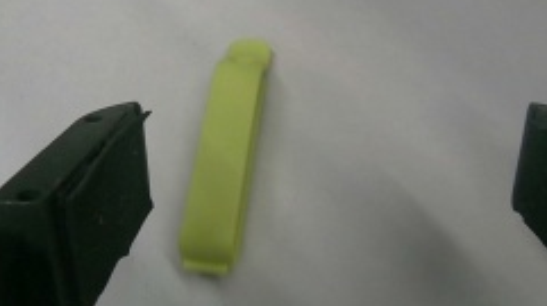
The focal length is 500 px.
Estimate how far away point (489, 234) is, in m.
0.122
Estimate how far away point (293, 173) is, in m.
0.132
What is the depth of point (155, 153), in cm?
13.7
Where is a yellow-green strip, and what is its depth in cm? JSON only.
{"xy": [225, 155], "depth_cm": 12.2}
